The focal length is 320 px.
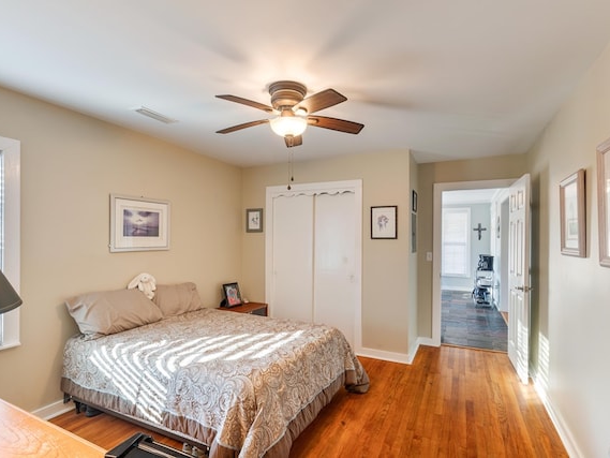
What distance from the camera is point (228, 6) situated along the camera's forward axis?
4.76 feet

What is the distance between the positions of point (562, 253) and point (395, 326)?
186cm

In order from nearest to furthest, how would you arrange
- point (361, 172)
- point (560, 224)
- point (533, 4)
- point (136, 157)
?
point (533, 4) → point (560, 224) → point (136, 157) → point (361, 172)

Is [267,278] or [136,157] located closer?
[136,157]

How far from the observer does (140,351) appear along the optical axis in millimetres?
2304

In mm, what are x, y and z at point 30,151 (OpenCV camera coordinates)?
(-2029, -572, 2488)

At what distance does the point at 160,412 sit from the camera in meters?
2.07

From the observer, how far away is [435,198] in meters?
4.13

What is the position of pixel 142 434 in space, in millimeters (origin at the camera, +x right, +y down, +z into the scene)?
(-498, 632, 1013)

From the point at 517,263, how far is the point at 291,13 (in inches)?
127

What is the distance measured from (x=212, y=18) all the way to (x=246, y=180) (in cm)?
319

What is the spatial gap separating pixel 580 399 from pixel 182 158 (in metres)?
4.06

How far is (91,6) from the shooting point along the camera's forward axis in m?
1.49

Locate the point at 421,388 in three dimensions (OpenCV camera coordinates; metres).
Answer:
(1.10, 1.50, 2.97)

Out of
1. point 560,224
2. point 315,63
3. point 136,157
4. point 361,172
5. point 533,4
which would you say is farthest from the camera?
point 361,172

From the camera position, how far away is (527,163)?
355cm

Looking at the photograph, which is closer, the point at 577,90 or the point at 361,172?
the point at 577,90

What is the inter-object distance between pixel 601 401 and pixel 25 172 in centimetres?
394

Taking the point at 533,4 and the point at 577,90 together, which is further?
the point at 577,90

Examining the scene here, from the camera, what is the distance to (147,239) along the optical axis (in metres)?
3.33

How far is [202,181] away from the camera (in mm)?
4025

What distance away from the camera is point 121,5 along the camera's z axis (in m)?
1.48

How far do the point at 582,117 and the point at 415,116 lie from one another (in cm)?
110
